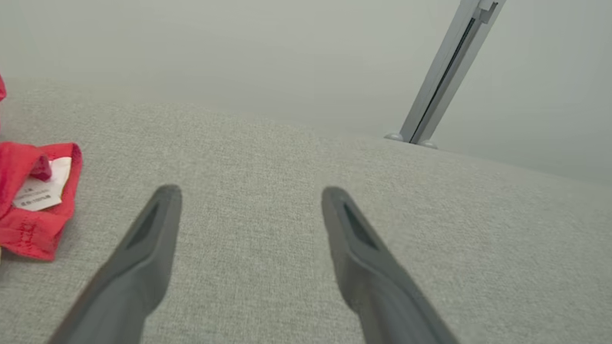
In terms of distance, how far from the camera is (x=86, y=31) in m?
0.631

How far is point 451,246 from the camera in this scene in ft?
0.948

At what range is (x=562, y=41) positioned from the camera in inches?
26.41

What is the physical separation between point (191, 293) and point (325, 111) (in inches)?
22.33

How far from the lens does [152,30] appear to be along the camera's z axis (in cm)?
63.2

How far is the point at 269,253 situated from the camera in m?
0.236

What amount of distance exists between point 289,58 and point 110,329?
0.645m

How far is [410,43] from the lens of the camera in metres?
0.661

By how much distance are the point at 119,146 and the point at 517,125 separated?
0.726 metres

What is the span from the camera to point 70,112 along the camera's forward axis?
323mm

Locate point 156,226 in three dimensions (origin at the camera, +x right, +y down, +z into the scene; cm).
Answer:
(-3.5, 1.3, 8.6)

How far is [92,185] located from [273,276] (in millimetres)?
141

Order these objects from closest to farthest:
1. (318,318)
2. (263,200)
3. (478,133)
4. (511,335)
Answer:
(318,318) < (511,335) < (263,200) < (478,133)

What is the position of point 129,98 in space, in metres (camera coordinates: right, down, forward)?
(-0.184, -0.077, 0.376)

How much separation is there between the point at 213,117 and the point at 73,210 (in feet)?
0.626

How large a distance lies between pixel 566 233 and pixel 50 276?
39.3cm

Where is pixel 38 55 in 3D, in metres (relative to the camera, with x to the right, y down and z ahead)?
(-0.508, -0.222, 0.656)

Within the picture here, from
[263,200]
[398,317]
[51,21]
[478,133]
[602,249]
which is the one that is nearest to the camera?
[398,317]

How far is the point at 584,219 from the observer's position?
37.2cm

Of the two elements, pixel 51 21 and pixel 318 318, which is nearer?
pixel 318 318

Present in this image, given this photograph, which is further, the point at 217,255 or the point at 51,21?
the point at 51,21

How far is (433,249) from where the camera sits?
0.919 ft

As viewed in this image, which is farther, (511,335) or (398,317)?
(511,335)
